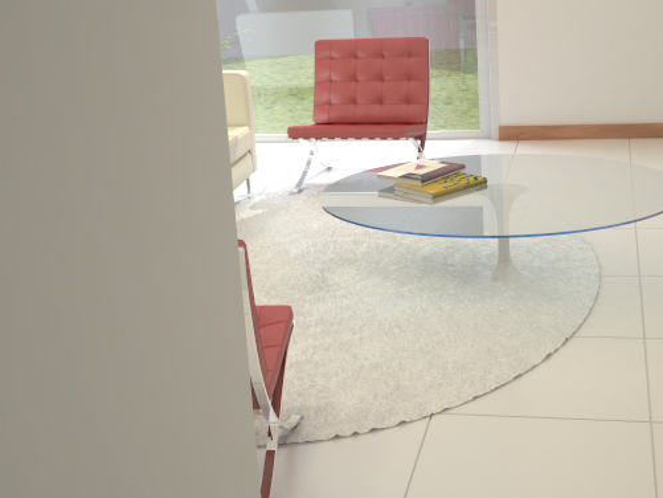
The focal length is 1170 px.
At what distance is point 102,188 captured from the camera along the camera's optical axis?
52.9 inches

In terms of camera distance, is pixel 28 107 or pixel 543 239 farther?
pixel 543 239

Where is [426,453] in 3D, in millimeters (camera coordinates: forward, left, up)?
(3667, -293, -629)

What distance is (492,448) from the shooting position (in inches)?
145

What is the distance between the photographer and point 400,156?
7.48 meters

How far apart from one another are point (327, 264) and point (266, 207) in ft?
3.71

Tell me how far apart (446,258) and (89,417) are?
419cm

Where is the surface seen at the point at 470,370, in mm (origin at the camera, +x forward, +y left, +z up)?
(4216, -494, -429)

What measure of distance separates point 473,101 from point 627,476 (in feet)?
15.1

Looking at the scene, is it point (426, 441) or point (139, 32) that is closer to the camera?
point (139, 32)

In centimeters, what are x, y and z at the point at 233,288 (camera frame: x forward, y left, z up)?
(182, 15, -6)

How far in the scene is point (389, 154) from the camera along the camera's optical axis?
24.8 feet

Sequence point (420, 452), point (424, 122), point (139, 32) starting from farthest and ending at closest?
1. point (424, 122)
2. point (420, 452)
3. point (139, 32)

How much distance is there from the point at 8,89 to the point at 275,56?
694cm

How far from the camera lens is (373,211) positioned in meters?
4.83

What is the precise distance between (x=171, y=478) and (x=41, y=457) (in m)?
0.38

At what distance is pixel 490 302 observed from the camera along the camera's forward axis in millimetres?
4853

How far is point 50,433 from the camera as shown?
1.23 m

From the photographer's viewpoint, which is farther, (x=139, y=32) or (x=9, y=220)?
(x=139, y=32)

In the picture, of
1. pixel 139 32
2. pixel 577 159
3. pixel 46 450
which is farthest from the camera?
pixel 577 159

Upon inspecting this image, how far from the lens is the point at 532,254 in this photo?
5395mm

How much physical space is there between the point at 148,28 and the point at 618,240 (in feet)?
14.4

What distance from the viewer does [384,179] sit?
5192 mm
